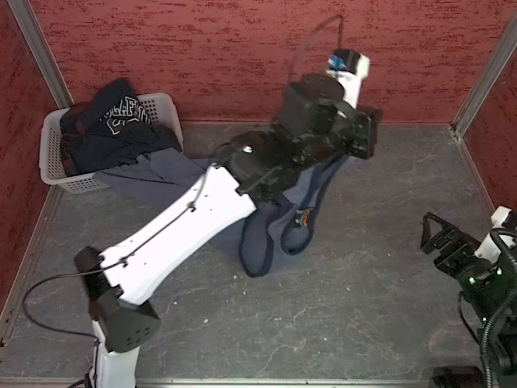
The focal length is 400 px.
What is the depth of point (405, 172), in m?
1.130
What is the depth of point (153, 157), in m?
0.992
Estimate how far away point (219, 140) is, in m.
1.203
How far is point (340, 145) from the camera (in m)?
0.549
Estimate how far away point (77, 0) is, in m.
0.966
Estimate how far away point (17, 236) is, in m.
0.979
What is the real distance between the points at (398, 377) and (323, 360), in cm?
14.9
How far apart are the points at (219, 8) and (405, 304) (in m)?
0.802
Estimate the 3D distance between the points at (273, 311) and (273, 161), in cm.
52.2
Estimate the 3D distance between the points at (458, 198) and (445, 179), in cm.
6.6
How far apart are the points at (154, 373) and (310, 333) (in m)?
0.326
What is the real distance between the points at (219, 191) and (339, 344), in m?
0.549
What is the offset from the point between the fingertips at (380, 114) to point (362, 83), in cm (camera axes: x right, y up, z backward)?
-5.2, 3.3, 8.3
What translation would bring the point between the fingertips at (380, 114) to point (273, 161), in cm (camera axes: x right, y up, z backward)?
-18.0, -7.6, 17.2
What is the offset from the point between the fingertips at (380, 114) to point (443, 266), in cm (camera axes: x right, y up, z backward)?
10.4, -24.5, -0.9
